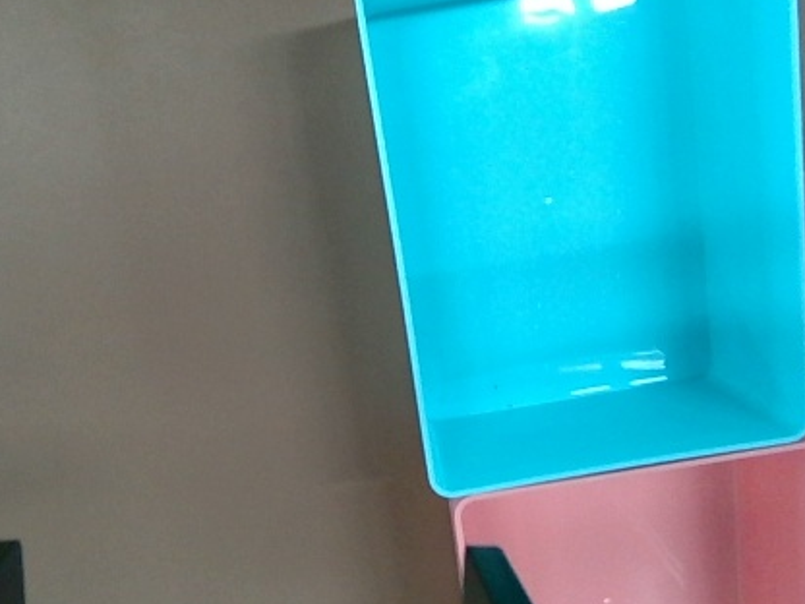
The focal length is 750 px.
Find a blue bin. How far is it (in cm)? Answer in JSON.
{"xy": [587, 91], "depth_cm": 52.1}
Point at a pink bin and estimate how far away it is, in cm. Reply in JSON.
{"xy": [697, 566], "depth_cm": 59.3}
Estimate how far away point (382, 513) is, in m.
0.585
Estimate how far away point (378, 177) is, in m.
0.531
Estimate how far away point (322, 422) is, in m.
0.570
